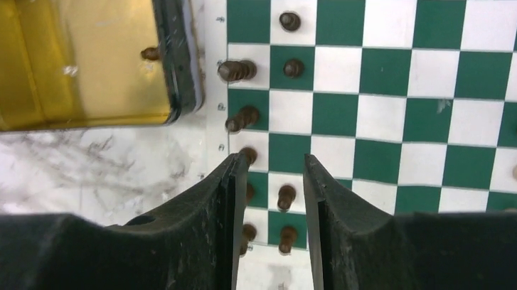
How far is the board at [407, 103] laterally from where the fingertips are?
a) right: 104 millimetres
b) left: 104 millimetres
a
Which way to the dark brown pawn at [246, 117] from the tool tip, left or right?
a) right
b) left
b
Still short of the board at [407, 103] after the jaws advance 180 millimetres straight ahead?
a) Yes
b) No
b
